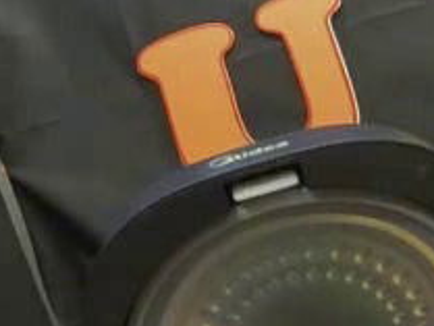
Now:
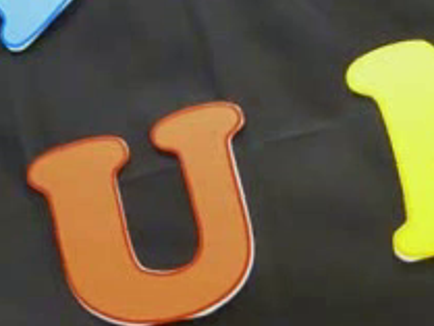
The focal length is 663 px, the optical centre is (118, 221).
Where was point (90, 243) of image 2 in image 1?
[201, 122]
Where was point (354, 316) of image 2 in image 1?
out of view
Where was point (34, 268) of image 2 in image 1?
[147, 151]
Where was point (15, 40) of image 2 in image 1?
out of view
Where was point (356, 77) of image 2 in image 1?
out of view
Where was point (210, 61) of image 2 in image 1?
out of view
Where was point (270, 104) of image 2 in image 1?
out of view
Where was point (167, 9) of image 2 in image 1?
out of view
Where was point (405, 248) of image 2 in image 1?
out of view
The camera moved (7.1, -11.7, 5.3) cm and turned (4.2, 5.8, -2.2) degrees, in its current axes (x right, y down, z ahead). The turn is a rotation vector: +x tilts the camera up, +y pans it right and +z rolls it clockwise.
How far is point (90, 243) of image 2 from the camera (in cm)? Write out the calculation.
Same point in image 1: (201, 122)
Lens distortion: too large to triangulate
Estimated depth ~ 90.2 cm
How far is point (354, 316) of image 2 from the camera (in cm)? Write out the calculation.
Same point in image 1: out of view, so can't triangulate
Estimated depth ~ 73.7 cm
